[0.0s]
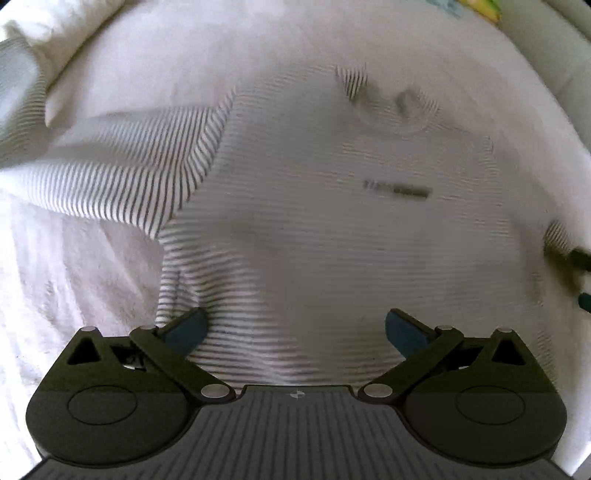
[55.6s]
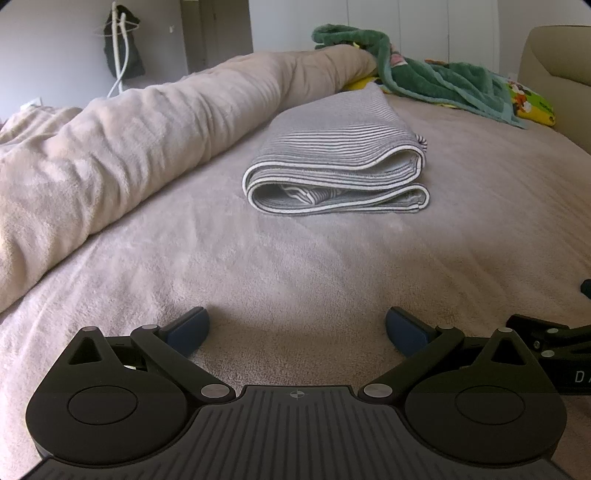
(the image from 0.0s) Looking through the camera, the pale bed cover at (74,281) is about 156 mm away.
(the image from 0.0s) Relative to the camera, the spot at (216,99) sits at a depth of 219 mm.
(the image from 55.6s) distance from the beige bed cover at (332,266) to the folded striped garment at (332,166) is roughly 85 mm
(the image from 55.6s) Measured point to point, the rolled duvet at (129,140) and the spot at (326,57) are 801 mm apart.
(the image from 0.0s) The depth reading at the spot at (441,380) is 59 mm.
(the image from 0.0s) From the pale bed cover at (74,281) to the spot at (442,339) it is 227 mm.
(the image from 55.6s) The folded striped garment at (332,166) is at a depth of 214 mm.
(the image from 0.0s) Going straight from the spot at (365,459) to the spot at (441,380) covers 33 mm.
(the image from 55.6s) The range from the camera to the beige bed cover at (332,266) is 177 mm.
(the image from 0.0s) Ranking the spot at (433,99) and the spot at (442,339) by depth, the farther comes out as the spot at (433,99).
